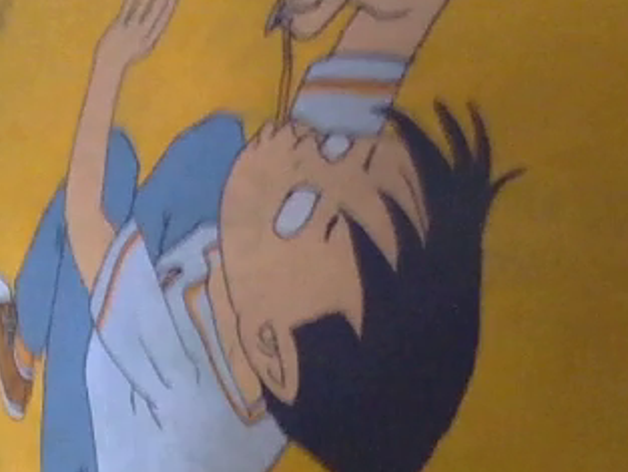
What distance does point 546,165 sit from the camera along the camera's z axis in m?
0.057

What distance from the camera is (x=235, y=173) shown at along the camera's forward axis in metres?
0.086

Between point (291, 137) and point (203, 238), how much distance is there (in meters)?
0.017

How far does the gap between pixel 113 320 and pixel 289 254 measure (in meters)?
0.036

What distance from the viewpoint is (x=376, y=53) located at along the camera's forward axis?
2.81 inches

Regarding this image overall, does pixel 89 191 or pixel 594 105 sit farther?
pixel 89 191

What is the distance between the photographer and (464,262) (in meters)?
0.062

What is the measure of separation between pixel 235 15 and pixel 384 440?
0.159ft

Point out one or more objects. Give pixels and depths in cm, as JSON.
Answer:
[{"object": "cover", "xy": [538, 440], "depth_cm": 5.5}]

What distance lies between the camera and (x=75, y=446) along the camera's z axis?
110mm

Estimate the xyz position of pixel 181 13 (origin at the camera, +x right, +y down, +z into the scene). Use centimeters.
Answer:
(-1.5, -2.6, 9.7)

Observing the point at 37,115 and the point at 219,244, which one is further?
the point at 37,115

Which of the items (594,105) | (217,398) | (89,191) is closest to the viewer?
(594,105)

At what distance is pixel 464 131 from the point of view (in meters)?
0.063

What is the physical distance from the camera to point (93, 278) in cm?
10.8

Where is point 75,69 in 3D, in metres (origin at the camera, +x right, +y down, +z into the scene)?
(-0.033, -0.023, 0.116)

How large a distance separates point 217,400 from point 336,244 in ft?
0.080

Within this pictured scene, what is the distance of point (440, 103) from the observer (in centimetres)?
6.5
